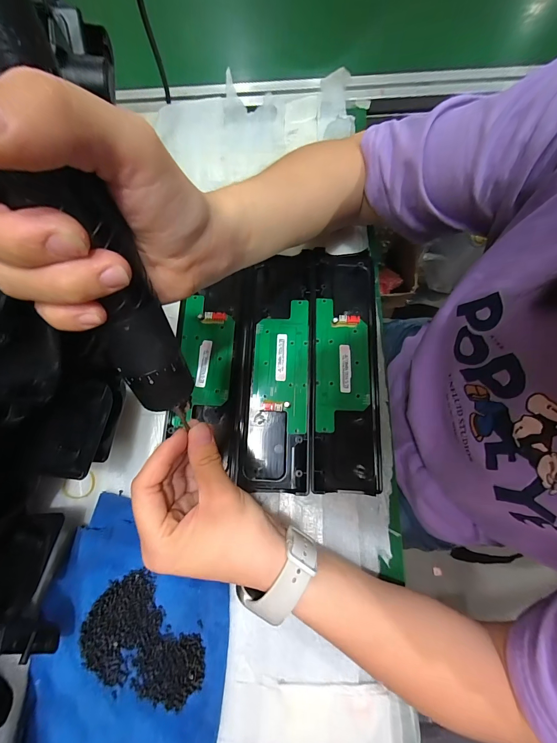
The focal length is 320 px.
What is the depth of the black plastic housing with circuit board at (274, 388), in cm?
32.6
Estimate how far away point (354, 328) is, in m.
0.312
